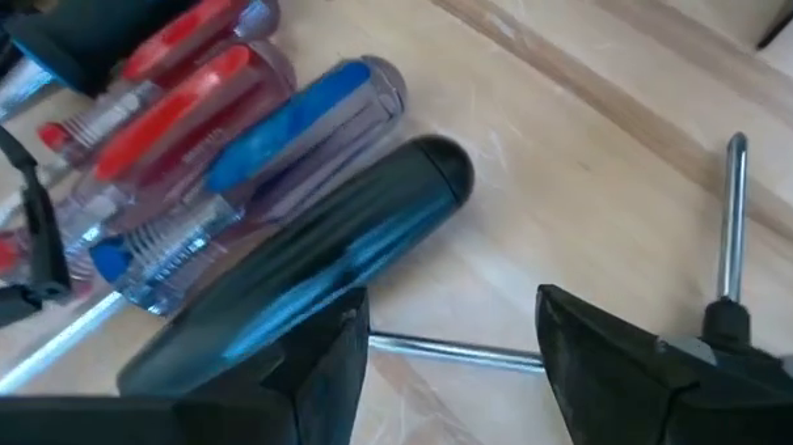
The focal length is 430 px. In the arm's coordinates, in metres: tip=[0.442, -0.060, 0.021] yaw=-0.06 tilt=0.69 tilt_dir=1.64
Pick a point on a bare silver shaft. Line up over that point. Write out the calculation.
Bare silver shaft: at (729, 280)
Spot straight below the gripper: (456, 322)
Offset right in the image ≈ 0.088 m
Offset up in the image ≈ 0.012 m
Image right, in the arm's axes = (cos(yaw), sin(yaw)) = (cos(-0.06), sin(-0.06)) = (0.998, -0.060)
Image up, in the arm's axes = (-sin(yaw), cos(yaw)) = (0.060, 0.998)
Move = offset right * image right + offset up * image up = 0.088 * (0.998, -0.060) + 0.012 * (0.060, 0.998) = (0.089, 0.007) m
Target = tip + move = (0.442, -0.060) + (0.089, 0.007) = (0.531, -0.053) m
Distance to move = sqrt(0.089^2 + 0.007^2) = 0.089 m
Already lined up (within 0.02 m)? 0.089 >= 0.02, so no
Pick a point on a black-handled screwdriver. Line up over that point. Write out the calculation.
Black-handled screwdriver: at (74, 39)
Spot straight below the gripper: (456, 322)
Offset right in the image ≈ -0.132 m
Offset up in the image ≈ 0.096 m
Image right, in the arm's axes = (cos(yaw), sin(yaw)) = (cos(-0.06), sin(-0.06)) = (0.998, -0.060)
Image up, in the arm's axes = (-sin(yaw), cos(yaw)) = (0.060, 0.998)
Move = offset right * image right + offset up * image up = -0.132 * (0.998, -0.060) + 0.096 * (0.060, 0.998) = (-0.126, 0.104) m
Target = tip + move = (0.442, -0.060) + (-0.126, 0.104) = (0.316, 0.044) m
Distance to move = sqrt((-0.126)^2 + 0.104^2) = 0.163 m
Already lined up (within 0.02 m)? 0.163 >= 0.02, so no
